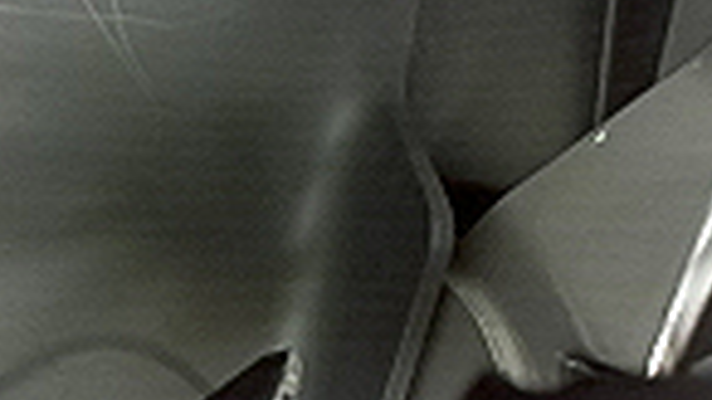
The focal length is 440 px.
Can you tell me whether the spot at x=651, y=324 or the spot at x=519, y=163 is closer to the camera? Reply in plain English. The spot at x=651, y=324 is nearer.
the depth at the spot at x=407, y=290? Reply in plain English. The camera is 16 centimetres from the spot at x=407, y=290.
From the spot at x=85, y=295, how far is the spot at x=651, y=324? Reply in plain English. Just about 17 centimetres.
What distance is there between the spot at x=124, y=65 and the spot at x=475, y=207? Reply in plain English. Estimated: 20 centimetres.
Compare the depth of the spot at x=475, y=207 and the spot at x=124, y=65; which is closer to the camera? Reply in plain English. The spot at x=124, y=65, I think.
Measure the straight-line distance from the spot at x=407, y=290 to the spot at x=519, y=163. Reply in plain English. About 15 centimetres.
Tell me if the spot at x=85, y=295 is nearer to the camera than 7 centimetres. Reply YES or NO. NO
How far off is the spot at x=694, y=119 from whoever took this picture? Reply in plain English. Maybe 13 centimetres.
